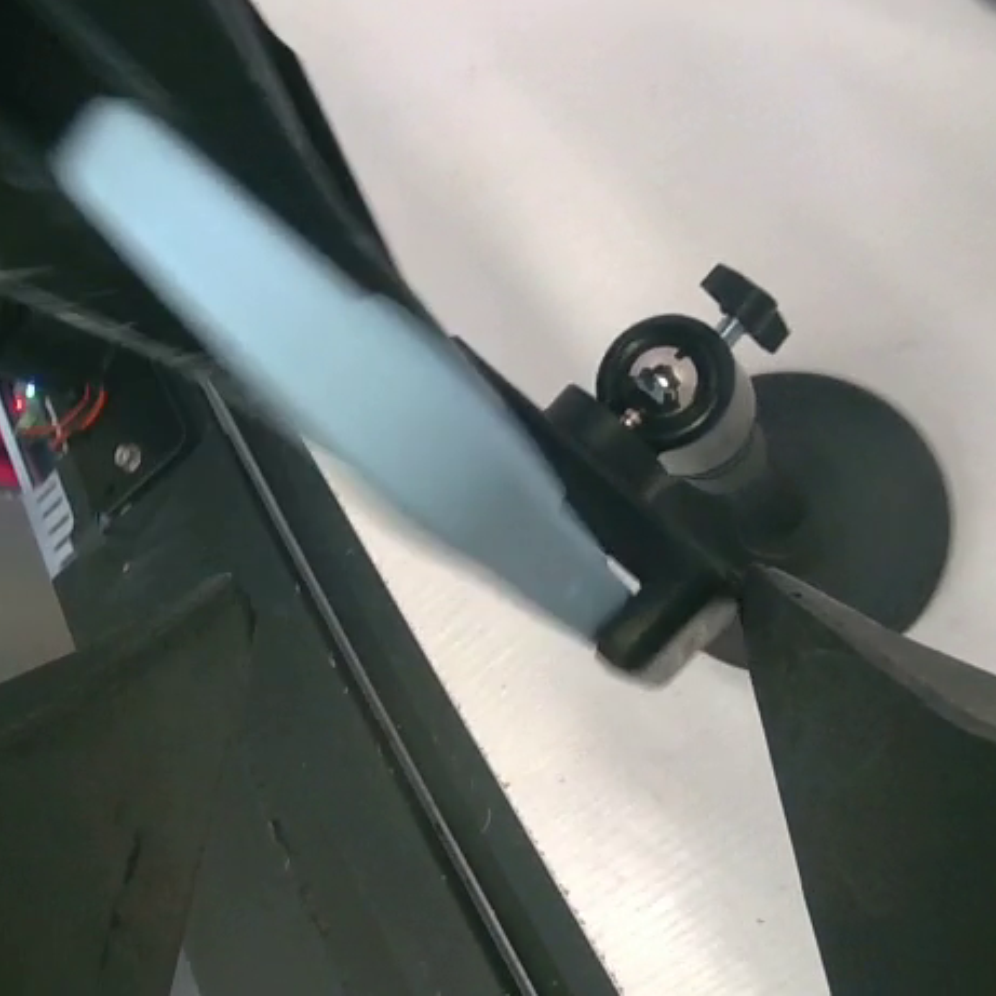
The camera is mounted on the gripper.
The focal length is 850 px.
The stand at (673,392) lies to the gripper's right.
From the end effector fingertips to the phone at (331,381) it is 3 in.
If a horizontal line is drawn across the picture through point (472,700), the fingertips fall above it.
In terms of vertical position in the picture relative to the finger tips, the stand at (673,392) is further up.
